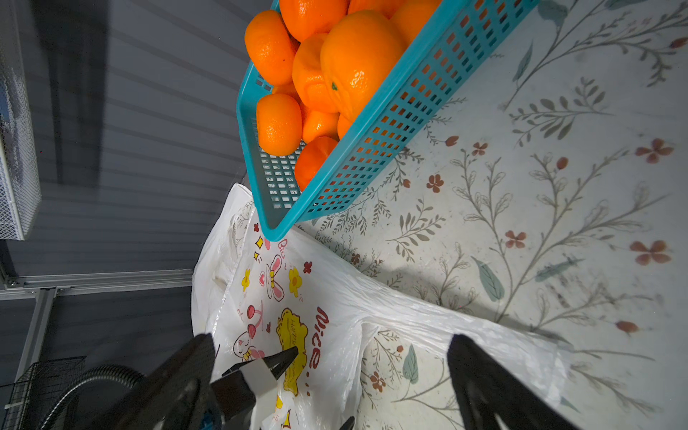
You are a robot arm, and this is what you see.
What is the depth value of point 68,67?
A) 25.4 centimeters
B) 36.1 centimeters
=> B) 36.1 centimeters
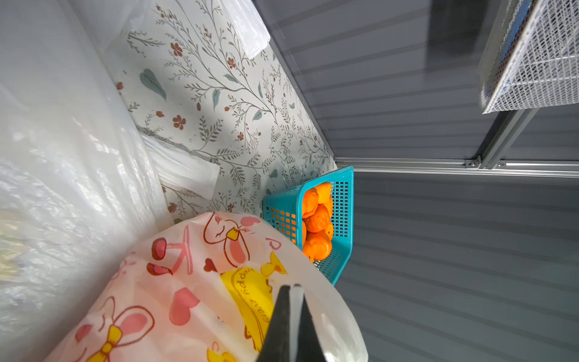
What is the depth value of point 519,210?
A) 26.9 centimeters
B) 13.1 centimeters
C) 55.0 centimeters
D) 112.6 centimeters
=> C) 55.0 centimeters
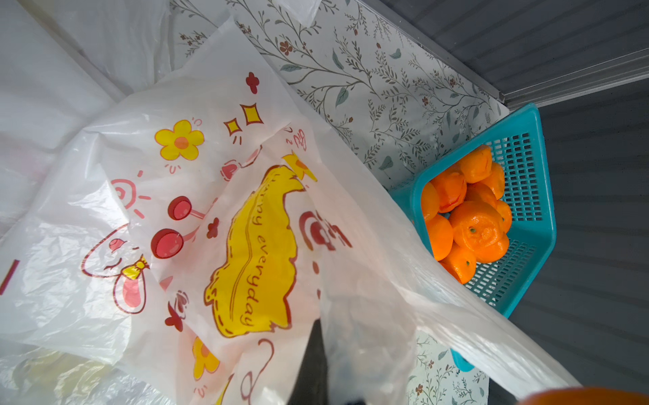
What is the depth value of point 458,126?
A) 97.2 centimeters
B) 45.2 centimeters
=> B) 45.2 centimeters
